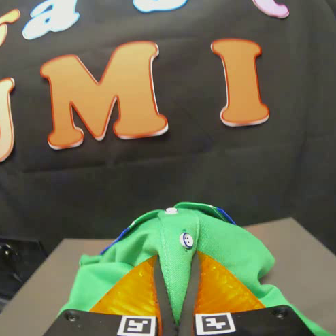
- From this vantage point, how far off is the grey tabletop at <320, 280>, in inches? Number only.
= 6.1
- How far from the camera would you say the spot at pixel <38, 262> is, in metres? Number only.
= 0.353
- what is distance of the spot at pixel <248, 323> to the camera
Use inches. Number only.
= 2.3
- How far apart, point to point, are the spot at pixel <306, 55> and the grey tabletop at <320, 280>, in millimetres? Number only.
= 793
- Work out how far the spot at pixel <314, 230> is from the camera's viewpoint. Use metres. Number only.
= 0.726
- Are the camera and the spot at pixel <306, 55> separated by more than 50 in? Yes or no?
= No
